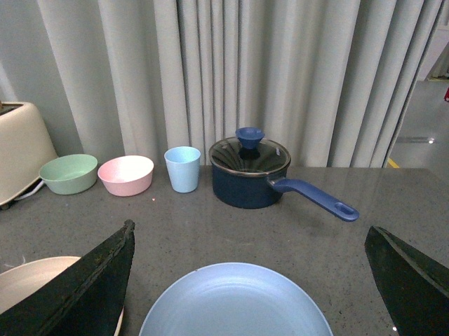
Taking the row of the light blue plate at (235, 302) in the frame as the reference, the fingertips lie above it.
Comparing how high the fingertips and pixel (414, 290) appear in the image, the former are higher.
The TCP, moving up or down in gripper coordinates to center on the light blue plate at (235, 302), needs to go 27 centimetres down.
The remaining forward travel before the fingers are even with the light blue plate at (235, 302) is 16 centimetres.
